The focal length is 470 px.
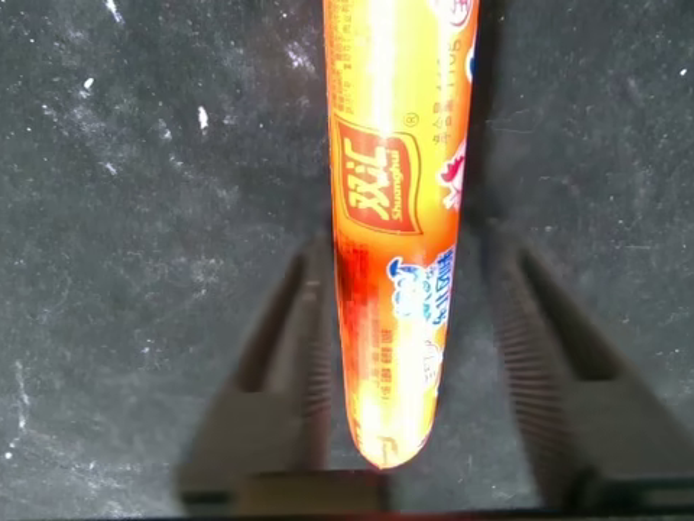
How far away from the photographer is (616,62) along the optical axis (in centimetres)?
10.2

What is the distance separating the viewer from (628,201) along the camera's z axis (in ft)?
0.40

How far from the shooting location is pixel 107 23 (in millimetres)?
104

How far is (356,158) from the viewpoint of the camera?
9.3cm

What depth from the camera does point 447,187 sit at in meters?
0.10

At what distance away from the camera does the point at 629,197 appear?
120 mm

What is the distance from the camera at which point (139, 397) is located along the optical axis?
17.3cm

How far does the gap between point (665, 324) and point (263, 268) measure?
0.416ft

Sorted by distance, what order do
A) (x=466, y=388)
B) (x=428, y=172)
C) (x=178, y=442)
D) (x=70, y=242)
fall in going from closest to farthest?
(x=428, y=172) → (x=70, y=242) → (x=466, y=388) → (x=178, y=442)

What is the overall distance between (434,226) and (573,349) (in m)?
0.04

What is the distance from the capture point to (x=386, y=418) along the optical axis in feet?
0.43

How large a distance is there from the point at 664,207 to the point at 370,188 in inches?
3.34

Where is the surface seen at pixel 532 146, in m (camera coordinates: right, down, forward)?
(0.046, -0.028, 0.114)

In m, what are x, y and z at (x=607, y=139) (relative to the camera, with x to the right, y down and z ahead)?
(0.065, -0.030, 0.112)

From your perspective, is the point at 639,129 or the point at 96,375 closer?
the point at 639,129

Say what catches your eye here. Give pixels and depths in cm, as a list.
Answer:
- sausage (396, 217): 9.7 cm

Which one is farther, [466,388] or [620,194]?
[466,388]

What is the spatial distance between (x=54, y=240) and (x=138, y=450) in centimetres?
9.8
